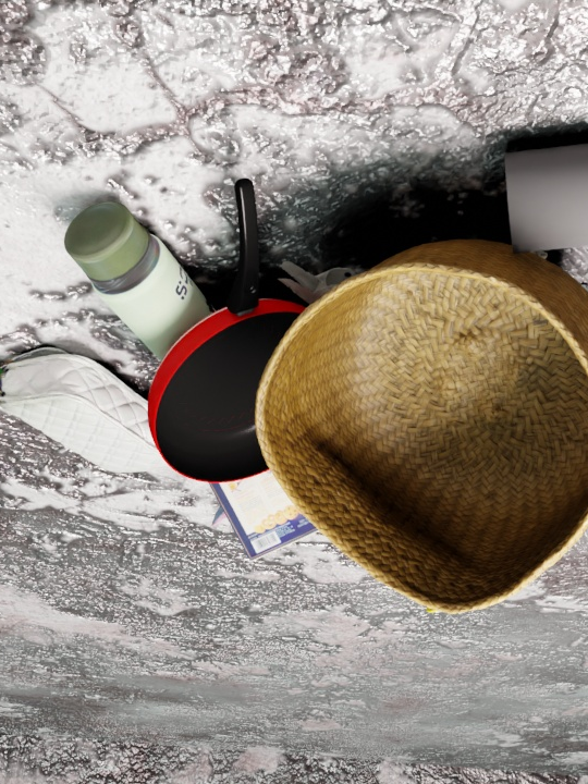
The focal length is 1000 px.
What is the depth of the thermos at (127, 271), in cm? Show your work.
Edge pixels: (78, 214), (187, 330)
True size across the view ≈ 15.3 cm
Size in pixels = √((187 - 78)² + (330 - 214)²) = 159 px
Depth = focal length × true size / size in pixels = 1000 × 15.3 / 159 = 96.2 cm
